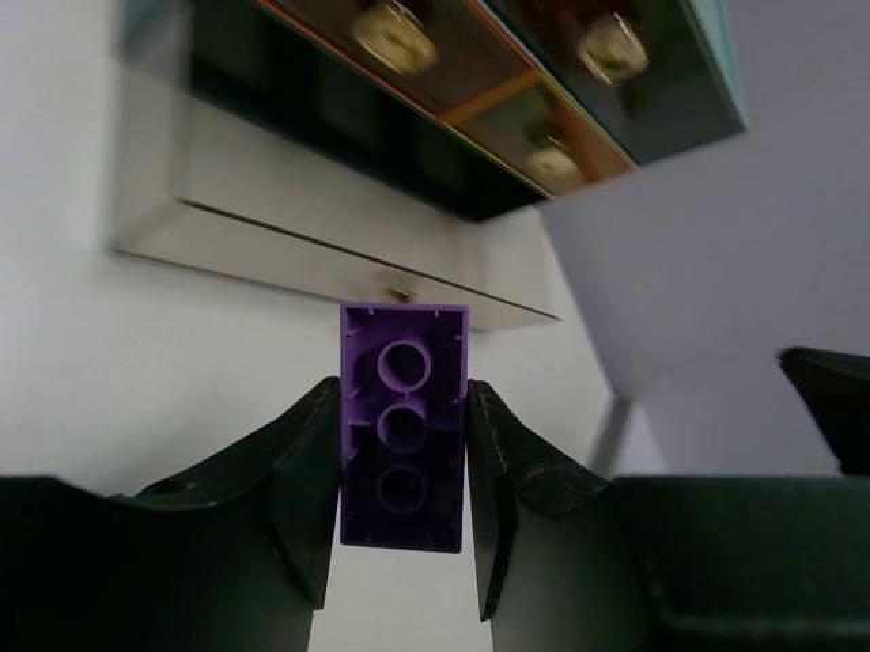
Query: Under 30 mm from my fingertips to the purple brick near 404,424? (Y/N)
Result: Y.
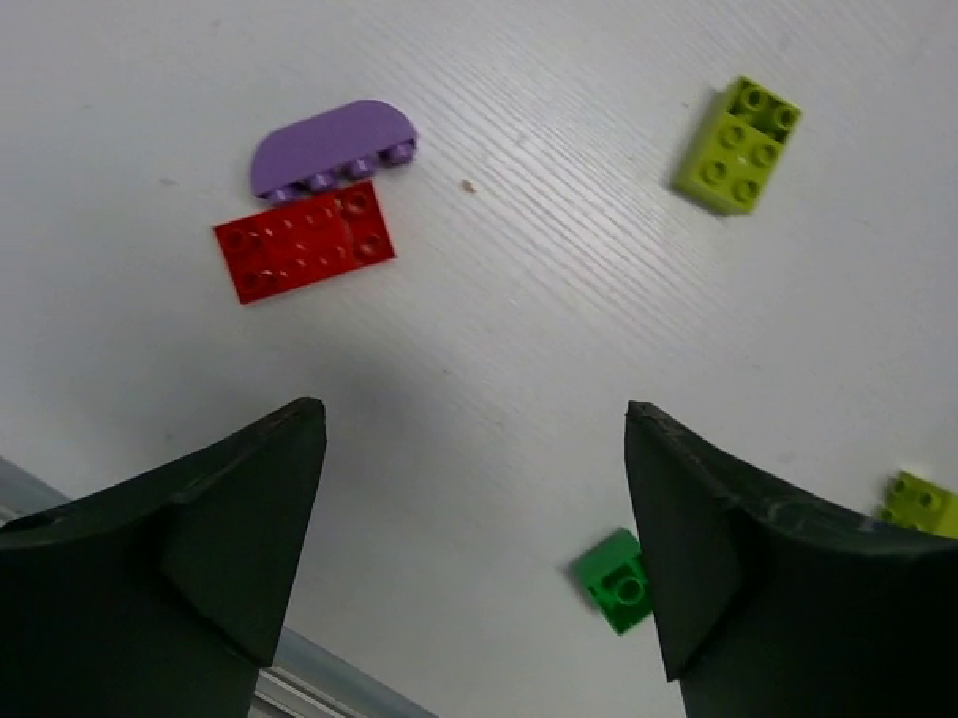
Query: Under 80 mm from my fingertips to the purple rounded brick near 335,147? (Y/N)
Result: N.
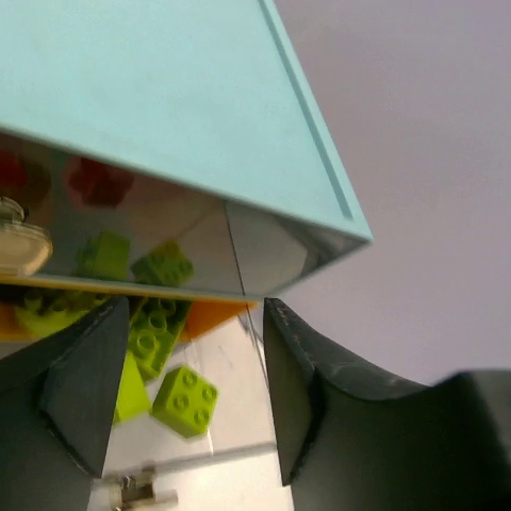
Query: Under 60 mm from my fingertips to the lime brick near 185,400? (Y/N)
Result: N.
